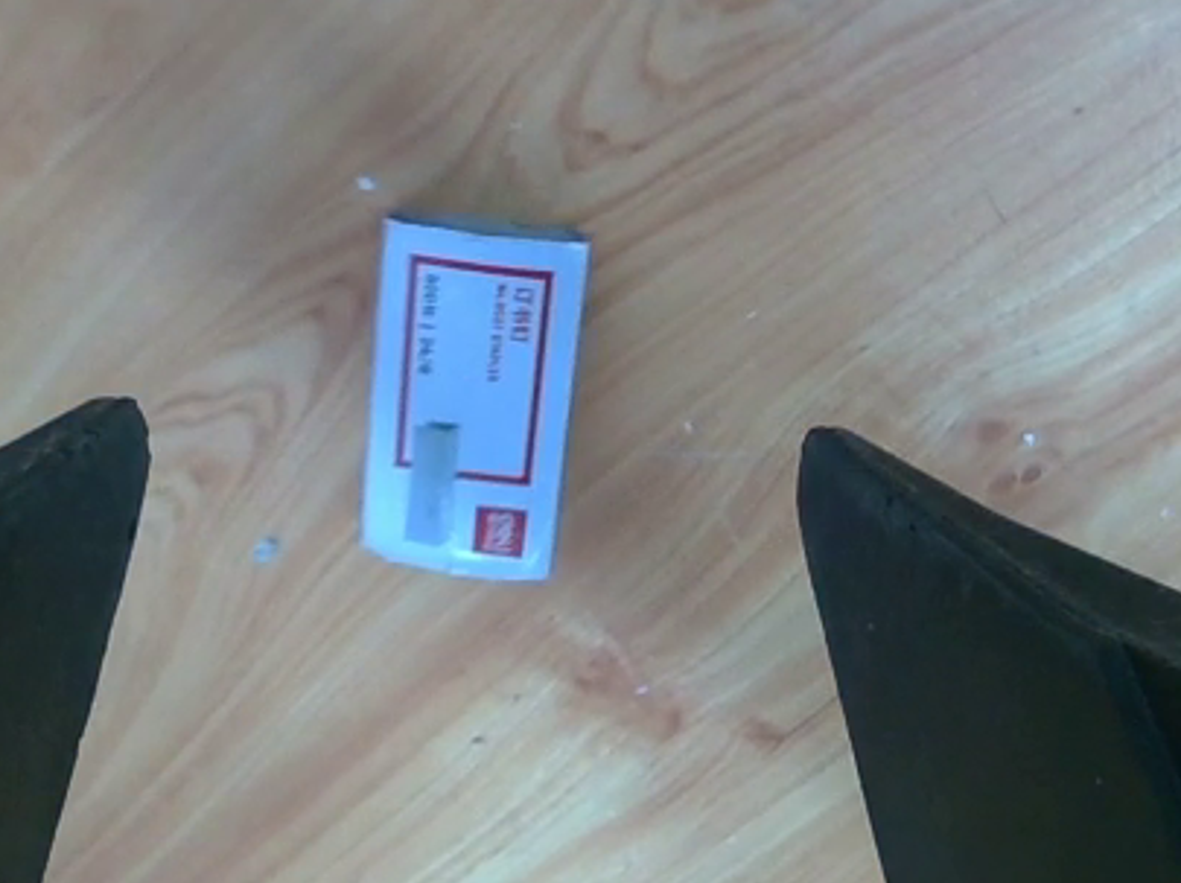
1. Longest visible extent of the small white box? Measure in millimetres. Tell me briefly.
Maybe 70 millimeters.
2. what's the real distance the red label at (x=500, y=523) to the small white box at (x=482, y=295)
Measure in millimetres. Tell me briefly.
About 46 millimeters apart.
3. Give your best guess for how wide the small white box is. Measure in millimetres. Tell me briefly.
Best guess: 37 millimeters.
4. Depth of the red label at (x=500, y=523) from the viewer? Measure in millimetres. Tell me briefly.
Close to 221 millimeters.
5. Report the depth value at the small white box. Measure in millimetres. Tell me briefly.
Around 209 millimeters.
